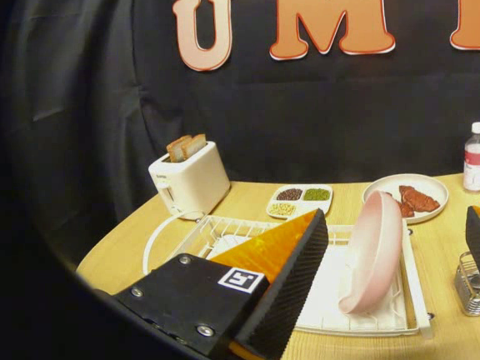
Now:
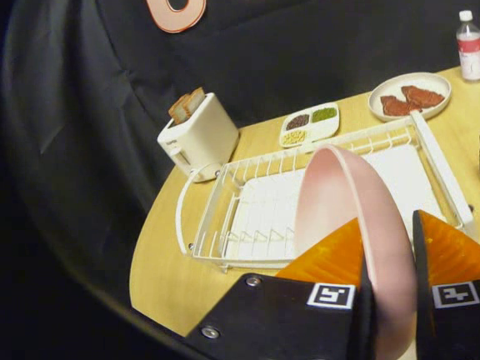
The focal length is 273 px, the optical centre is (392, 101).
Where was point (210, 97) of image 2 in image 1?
[210, 145]
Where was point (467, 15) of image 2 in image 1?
[479, 127]
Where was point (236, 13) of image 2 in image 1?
[256, 72]
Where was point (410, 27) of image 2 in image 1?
[421, 124]
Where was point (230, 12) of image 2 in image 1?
[251, 68]
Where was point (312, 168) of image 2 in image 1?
hidden
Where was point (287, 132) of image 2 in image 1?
[277, 201]
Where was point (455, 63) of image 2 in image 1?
[458, 171]
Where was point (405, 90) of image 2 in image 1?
[402, 190]
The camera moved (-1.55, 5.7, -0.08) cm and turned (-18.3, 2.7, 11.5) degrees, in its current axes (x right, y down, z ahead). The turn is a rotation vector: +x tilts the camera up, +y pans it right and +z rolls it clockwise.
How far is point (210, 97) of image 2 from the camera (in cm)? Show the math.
Match in image 1: (210, 145)
Lens distortion: too large to triangulate
Estimated depth ≈ 56.6 cm
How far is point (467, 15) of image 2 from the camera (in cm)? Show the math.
Match in image 1: (479, 127)
Lens distortion: too large to triangulate
Estimated depth ≈ 56.0 cm
